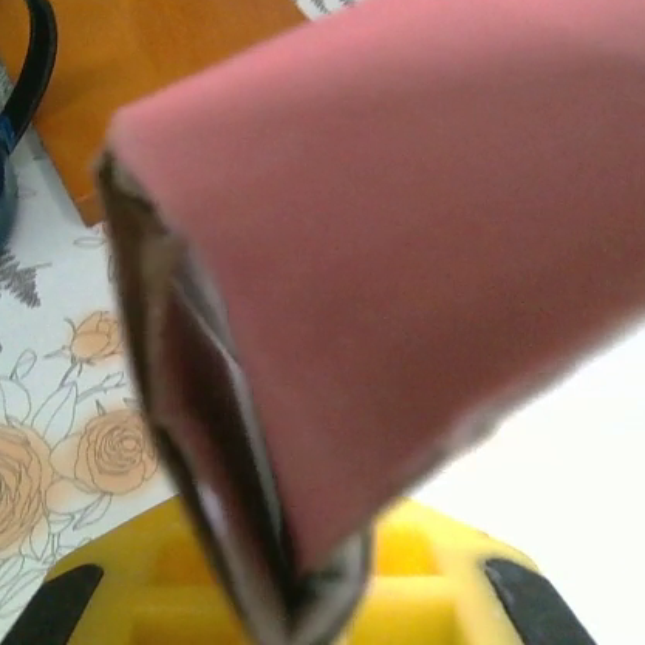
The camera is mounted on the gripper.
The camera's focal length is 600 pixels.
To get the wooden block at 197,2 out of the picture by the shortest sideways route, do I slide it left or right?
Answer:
left
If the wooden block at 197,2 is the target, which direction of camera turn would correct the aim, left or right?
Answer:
left
